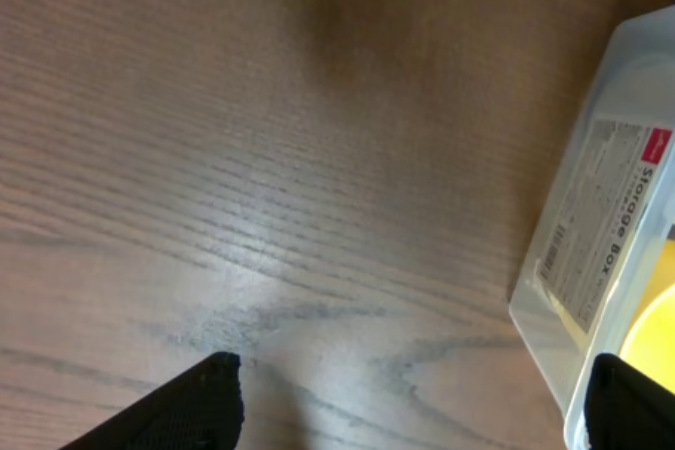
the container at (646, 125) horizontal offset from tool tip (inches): right 3
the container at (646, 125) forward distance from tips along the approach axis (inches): 4
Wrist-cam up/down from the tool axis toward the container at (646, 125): up
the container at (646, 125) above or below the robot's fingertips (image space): above
